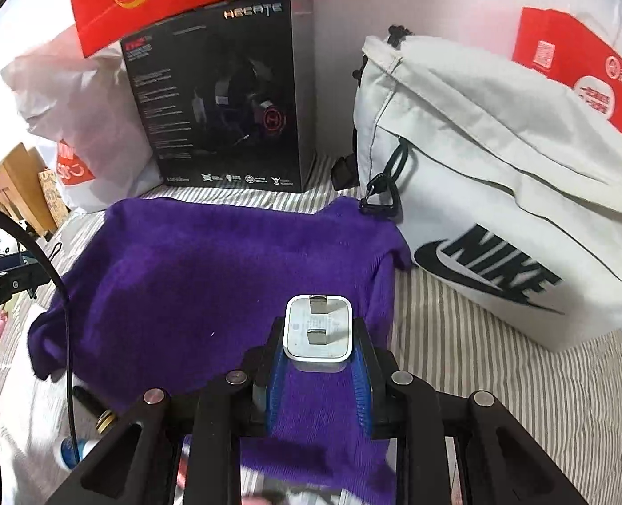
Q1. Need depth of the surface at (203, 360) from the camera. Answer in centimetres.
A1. around 20cm

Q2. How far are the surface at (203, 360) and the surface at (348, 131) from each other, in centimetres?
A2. around 32cm

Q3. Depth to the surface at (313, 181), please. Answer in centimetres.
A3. around 35cm

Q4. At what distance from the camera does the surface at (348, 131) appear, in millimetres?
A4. around 344mm

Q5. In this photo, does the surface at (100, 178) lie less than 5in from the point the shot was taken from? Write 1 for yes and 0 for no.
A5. 0

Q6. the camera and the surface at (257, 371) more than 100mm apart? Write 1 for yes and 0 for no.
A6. 0

